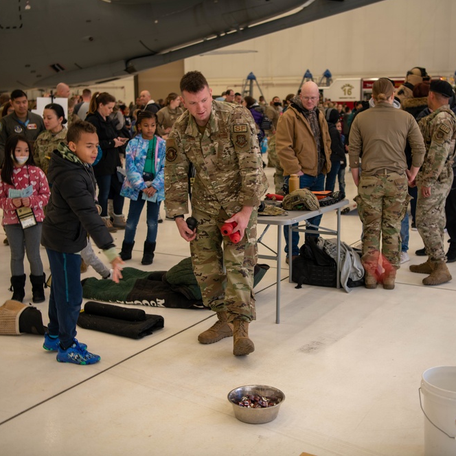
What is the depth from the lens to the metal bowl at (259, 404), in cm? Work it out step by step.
Opposite edges: (227, 398), (285, 398)
Actual size across the line of sight ≈ 31.7 cm
Apparent size = 285 − 227 = 58 px
Focal length ≈ 600 px
Depth = focal length × actual size / apparent size = 600 × 31.7 / 58 = 327.9 cm
